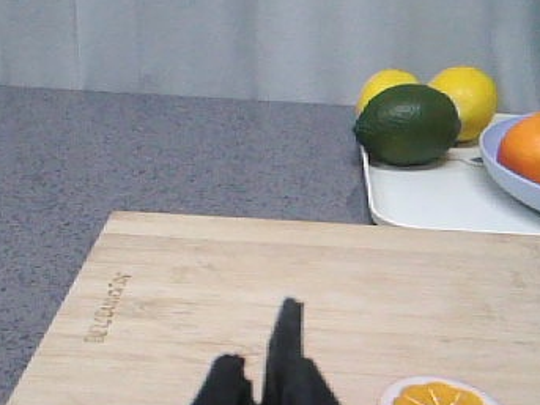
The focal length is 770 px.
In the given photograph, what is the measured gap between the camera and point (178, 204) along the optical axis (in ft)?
1.896

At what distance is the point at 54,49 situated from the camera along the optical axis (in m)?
0.812

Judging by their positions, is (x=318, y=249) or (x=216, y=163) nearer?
(x=318, y=249)

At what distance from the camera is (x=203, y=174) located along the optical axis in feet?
2.078

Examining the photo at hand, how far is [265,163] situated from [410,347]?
0.978ft

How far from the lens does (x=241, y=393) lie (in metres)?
0.108

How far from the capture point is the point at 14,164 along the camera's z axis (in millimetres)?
635

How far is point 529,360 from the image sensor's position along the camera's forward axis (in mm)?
387

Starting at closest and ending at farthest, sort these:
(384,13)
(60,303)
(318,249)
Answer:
(60,303), (318,249), (384,13)

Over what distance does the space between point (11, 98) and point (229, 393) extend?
2.447 feet

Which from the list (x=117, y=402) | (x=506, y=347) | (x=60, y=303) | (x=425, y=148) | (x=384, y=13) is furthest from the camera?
(x=384, y=13)

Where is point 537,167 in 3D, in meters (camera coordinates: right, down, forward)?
(0.197, -0.025, 0.570)

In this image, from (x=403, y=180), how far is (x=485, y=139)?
0.259ft

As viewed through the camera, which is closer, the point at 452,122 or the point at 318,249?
the point at 318,249

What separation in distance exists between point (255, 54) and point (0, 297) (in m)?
0.439

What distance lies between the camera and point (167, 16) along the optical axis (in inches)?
31.23

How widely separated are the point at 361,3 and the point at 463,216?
0.300 meters

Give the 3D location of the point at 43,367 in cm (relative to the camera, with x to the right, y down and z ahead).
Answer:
(-10.8, 7.9, 36.5)

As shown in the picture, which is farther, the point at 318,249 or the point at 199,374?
the point at 318,249

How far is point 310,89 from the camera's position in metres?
0.823

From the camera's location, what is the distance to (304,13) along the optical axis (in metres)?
0.789

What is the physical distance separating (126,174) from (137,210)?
7.0cm

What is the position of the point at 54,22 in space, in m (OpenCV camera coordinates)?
(-0.220, -0.182, 0.800)
